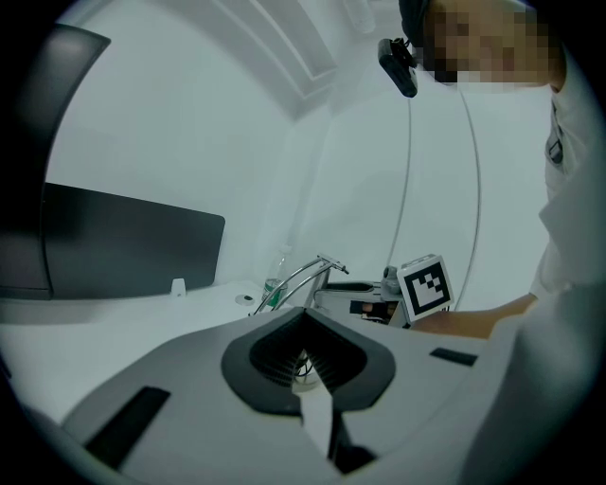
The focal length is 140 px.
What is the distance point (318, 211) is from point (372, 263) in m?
0.309

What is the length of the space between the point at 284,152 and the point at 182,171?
458 millimetres

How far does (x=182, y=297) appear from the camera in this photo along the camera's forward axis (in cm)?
33.4

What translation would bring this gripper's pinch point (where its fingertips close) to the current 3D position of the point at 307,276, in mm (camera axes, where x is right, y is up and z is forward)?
(8, -103, 504)

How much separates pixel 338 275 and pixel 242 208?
18.03 inches

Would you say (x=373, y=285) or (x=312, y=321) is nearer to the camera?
(x=312, y=321)

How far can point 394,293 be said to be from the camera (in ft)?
0.551

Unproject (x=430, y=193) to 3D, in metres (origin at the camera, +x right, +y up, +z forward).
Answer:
(0.455, 0.168, 0.401)

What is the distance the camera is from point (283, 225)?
0.592m

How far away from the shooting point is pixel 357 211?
53.4 cm

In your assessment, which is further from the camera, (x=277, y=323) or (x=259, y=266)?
(x=259, y=266)

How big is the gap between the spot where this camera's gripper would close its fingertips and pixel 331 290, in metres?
0.121

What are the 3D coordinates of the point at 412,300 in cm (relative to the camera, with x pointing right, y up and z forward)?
(12.9, -7.2, 13.9)

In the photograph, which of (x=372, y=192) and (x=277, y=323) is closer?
(x=277, y=323)

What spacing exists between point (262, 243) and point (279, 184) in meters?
0.282

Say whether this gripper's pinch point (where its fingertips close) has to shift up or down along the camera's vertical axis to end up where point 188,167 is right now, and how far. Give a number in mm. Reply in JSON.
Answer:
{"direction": "up", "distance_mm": 263}

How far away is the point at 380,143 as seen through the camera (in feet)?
1.624

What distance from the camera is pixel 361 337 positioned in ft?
0.213

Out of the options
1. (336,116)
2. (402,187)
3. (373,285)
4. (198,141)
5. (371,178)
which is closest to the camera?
(373,285)

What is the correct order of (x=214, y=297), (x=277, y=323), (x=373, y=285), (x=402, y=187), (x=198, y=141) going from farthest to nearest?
(x=402, y=187) → (x=214, y=297) → (x=198, y=141) → (x=373, y=285) → (x=277, y=323)

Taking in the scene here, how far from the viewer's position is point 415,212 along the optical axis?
0.429 m

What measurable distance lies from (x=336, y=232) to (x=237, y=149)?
488 millimetres

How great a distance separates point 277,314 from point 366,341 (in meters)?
0.060

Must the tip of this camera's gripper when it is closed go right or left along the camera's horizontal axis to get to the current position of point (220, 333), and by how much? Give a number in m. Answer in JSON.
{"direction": "left", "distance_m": 0.053}

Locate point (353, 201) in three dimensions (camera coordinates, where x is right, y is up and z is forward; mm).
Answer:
(200, 157, 543)

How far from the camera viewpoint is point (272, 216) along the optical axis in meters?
0.621

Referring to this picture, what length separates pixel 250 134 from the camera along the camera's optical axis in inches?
17.55
